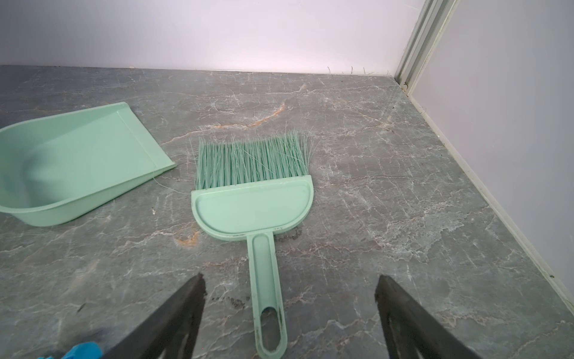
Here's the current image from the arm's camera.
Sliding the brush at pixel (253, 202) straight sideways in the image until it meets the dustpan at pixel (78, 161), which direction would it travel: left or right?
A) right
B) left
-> B)
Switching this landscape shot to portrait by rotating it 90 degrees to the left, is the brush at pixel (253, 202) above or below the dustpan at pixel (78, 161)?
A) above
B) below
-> A)
